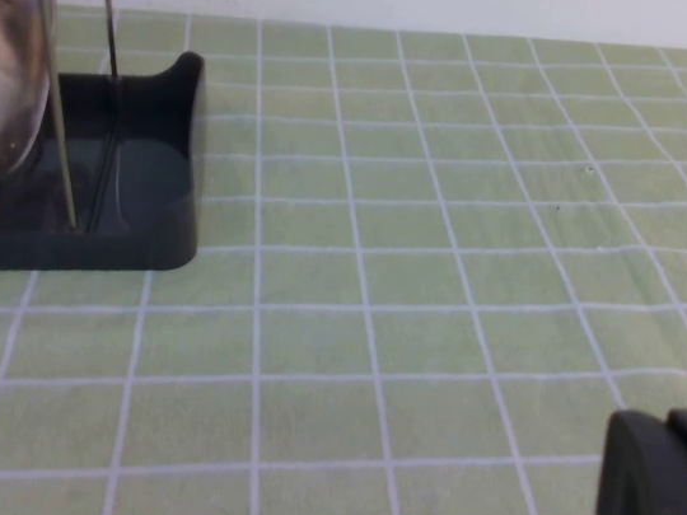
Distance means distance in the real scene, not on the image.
* **spatial distance point 370,274 to point 144,410:** 125 mm
* **camera-to-point 682,113 distance:** 518 mm
* **depth at point 370,274:** 369 mm
* **farther object (point 677,80 | point 144,410):** point 677,80
* **point 34,411 depth (from camera):** 294 mm
* **camera range to point 149,495:** 273 mm
* **point 9,83 depth value:** 354 mm
* **range point 9,83 to point 149,495:** 200 mm
